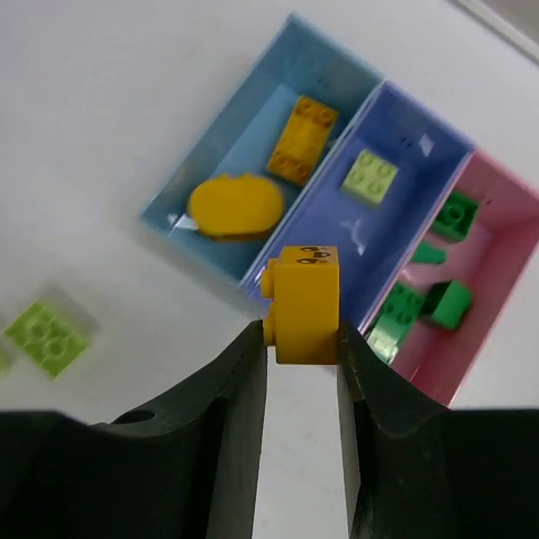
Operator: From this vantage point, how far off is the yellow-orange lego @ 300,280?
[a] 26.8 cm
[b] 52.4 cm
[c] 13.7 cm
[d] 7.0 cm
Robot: [c] 13.7 cm
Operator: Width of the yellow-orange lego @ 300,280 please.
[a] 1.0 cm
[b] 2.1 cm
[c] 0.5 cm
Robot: [b] 2.1 cm
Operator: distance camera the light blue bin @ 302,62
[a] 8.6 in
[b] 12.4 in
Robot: [b] 12.4 in
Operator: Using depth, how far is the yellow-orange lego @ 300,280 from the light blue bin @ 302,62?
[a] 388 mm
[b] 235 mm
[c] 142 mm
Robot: [b] 235 mm
